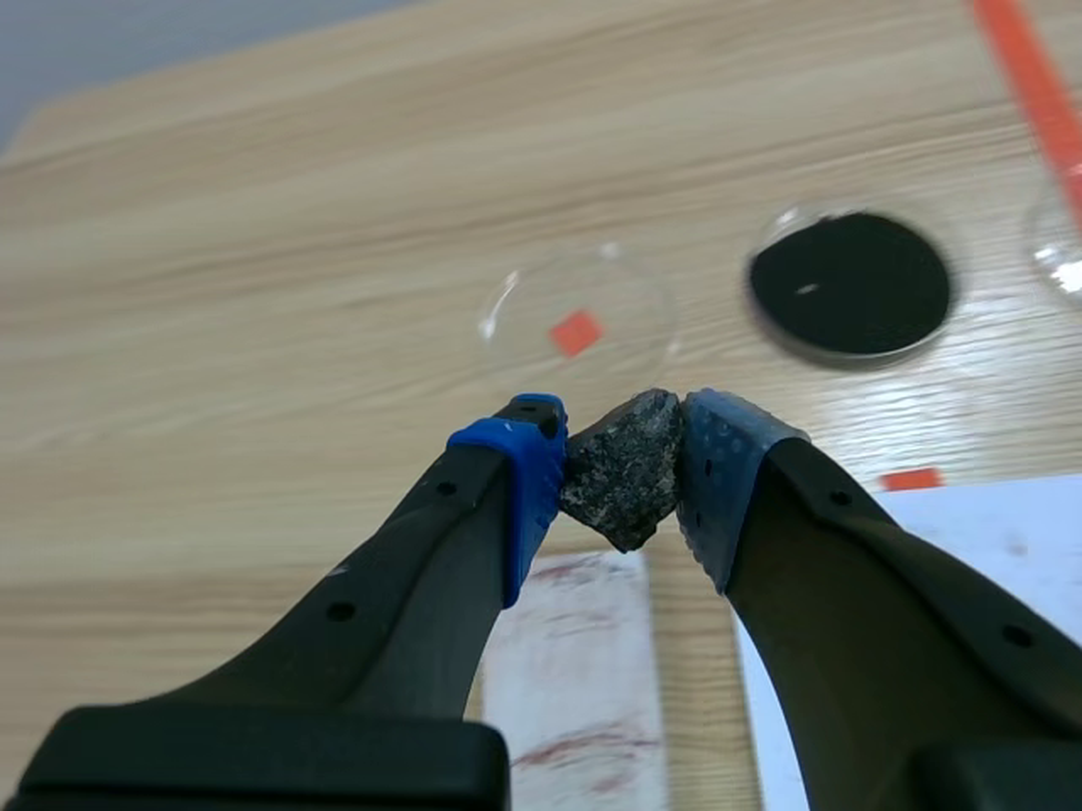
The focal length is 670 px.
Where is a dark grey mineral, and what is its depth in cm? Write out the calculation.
Location: (619, 487)
Edges: (566, 464), (677, 473)
Size in pixels = √((677 - 566)² + (473 - 464)²) = 111 px
Physical size ≈ 2.2 cm
Distance = focal length × physical size / size in pixels = 670 × 2.2 / 111 = 13.3 cm
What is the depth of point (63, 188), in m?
0.448
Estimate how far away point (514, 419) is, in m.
0.122
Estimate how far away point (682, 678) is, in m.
0.232
